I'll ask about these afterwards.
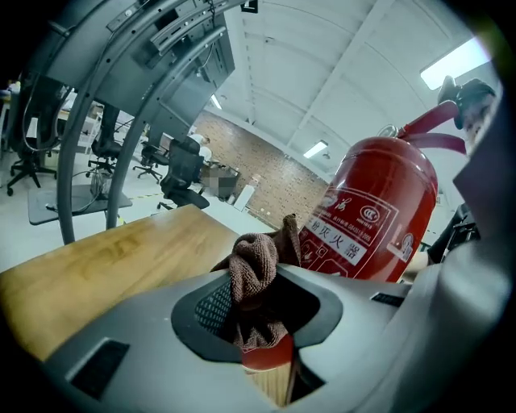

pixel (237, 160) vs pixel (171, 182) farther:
pixel (237, 160)
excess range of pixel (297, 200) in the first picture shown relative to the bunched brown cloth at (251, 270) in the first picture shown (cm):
404
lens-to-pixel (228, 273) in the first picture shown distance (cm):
7
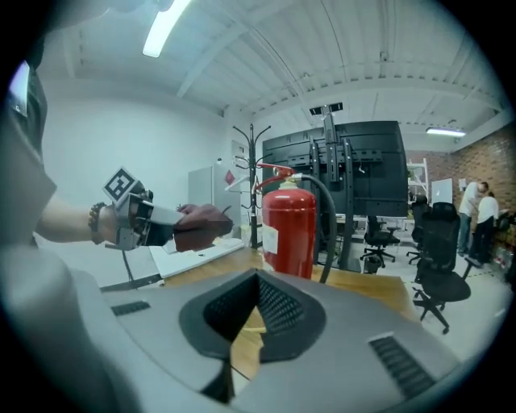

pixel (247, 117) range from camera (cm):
230
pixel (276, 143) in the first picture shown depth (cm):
384
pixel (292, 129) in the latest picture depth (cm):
278
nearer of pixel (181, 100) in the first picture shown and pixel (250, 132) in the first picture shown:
pixel (181, 100) in the first picture shown
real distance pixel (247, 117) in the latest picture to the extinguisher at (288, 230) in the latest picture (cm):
285
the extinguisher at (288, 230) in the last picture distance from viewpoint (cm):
23
